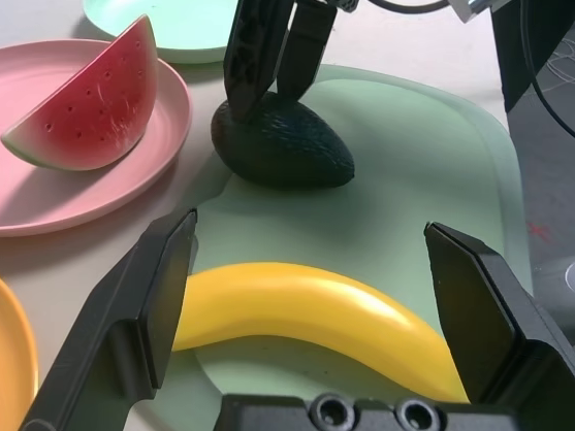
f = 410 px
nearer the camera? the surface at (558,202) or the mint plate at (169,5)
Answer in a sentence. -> Between the surface at (558,202) and the mint plate at (169,5), the lens is nearest to the mint plate at (169,5).
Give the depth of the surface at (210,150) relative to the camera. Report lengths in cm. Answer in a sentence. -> From the viewpoint of this photo, the surface at (210,150) is 28.5 cm away.
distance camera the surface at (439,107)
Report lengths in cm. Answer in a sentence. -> The surface at (439,107) has a depth from the camera of 33.9 cm.
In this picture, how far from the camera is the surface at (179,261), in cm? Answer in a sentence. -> The surface at (179,261) is at a depth of 10.6 cm.
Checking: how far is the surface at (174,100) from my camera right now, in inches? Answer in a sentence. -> In camera coordinates, the surface at (174,100) has a depth of 11.3 in.
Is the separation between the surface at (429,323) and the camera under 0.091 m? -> No.
